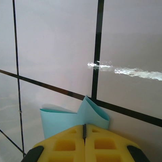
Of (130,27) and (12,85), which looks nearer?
(130,27)

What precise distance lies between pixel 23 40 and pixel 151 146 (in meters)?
0.13

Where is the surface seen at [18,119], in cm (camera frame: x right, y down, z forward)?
(-7.6, 4.6, 16.2)

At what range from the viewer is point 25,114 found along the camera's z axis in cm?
15.0

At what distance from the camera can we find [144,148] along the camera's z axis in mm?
71

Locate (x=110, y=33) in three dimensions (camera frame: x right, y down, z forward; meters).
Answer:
(0.016, -0.026, 0.073)

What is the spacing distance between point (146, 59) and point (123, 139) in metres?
0.04

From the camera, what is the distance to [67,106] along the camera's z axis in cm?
10.4

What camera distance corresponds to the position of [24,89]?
0.14 metres

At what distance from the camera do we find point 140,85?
0.07 m

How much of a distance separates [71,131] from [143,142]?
40 millimetres

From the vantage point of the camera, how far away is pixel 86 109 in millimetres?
91

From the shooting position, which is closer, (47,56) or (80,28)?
(80,28)

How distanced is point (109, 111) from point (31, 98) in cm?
8.8

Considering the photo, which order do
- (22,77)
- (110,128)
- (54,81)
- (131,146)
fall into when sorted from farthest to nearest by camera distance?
(22,77) > (54,81) > (110,128) > (131,146)

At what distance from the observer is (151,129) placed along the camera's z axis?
2.64 inches

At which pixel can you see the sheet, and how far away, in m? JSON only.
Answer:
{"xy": [58, 121], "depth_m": 0.109}

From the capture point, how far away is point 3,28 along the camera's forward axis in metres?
0.15
